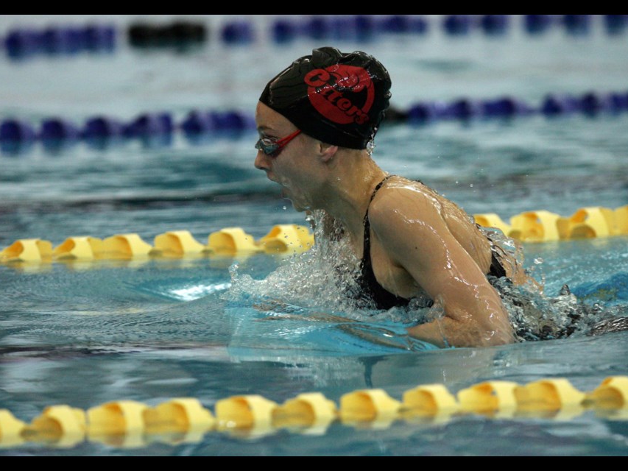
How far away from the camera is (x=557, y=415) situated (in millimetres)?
4656

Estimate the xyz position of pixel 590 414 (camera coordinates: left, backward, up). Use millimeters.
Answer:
(-648, -4668, -421)

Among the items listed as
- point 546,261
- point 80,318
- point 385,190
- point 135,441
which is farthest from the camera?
point 546,261

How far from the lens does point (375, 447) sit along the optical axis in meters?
4.30

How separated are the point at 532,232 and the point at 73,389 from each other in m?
4.85

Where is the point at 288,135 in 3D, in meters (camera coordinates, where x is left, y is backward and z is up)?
(0.07, -5.53, 0.28)

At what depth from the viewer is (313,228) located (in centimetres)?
649

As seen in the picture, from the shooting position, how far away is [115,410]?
4.68m

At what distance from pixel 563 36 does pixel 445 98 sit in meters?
6.40

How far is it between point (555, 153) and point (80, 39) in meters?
10.8

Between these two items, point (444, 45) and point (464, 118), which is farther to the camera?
point (444, 45)

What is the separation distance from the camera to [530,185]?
1250 cm

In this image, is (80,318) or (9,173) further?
(9,173)

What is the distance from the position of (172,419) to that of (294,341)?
1.31 metres

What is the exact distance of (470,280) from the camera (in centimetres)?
519

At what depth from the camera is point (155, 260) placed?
920 cm

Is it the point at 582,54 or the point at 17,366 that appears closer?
the point at 17,366

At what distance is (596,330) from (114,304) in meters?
2.15

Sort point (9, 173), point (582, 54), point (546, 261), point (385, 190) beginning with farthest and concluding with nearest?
point (582, 54) > point (9, 173) > point (546, 261) > point (385, 190)

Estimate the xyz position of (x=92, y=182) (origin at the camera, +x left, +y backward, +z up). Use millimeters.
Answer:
(1491, -13366, 354)

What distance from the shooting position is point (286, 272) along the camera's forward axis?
7.07 metres

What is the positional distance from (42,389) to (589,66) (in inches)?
698

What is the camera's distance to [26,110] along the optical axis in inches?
757
